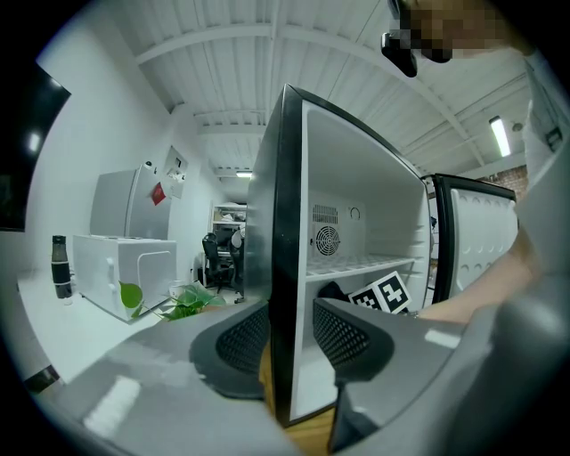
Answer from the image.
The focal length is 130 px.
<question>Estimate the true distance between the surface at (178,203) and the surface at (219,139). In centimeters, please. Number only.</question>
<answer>150.4</answer>
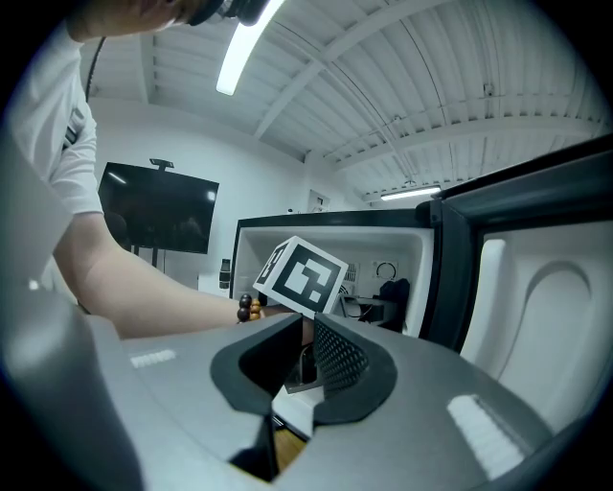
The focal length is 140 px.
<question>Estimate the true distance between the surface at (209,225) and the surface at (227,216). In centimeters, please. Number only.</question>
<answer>45.6</answer>
